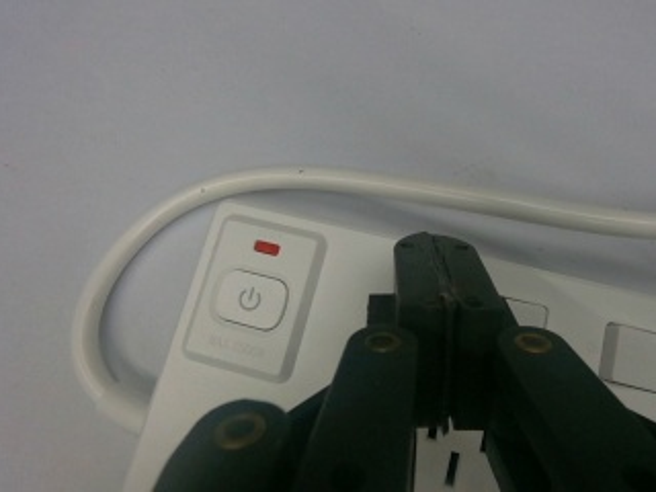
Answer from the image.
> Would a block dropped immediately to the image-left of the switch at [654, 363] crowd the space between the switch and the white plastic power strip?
yes
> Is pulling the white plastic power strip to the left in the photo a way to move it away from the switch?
yes
